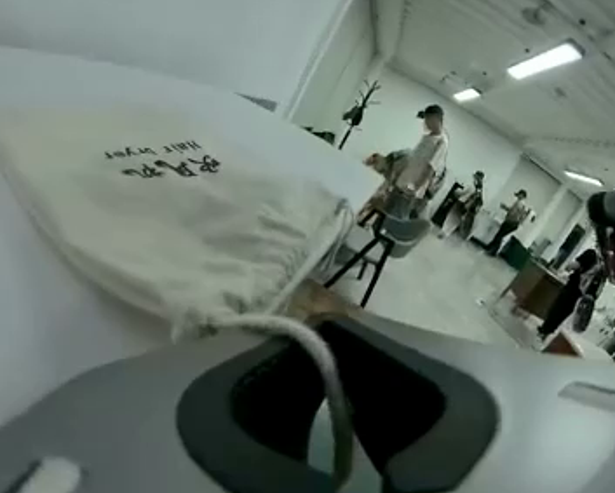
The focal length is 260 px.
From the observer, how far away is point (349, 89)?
4085 millimetres

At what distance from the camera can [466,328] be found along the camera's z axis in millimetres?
2441

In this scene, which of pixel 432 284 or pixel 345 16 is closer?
pixel 345 16

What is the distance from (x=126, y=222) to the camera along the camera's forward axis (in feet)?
0.474

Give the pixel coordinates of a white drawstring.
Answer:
(321, 361)

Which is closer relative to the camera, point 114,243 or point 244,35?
point 114,243

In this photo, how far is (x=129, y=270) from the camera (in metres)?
0.121

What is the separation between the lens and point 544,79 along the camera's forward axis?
2.101 m

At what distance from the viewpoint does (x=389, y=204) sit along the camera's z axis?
248.0cm

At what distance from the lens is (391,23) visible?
108.93 inches

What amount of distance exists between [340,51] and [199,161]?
3150mm

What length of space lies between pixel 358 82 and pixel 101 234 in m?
5.452

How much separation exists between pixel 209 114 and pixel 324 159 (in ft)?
0.814

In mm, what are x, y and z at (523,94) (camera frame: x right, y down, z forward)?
(3364, -2181, 2837)

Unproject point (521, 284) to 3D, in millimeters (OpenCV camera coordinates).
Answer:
(3093, 715, 3242)

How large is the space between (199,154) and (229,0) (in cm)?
84.5

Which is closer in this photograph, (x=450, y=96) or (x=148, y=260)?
(x=148, y=260)

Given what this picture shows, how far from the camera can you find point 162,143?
0.235 meters
